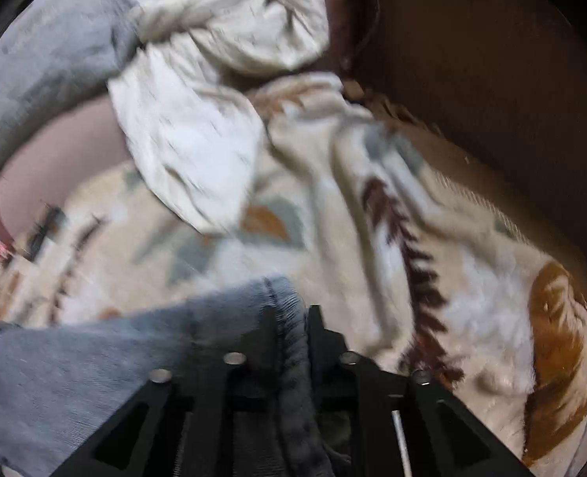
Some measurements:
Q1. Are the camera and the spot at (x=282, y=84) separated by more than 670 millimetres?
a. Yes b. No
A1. b.

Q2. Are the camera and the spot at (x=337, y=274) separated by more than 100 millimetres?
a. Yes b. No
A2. a.

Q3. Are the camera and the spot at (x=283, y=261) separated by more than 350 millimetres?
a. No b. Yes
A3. a.

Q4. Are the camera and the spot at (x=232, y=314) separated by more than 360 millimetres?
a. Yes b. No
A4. b.

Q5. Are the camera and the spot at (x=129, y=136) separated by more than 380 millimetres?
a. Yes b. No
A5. b.

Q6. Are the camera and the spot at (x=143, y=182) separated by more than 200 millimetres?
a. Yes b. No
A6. a.

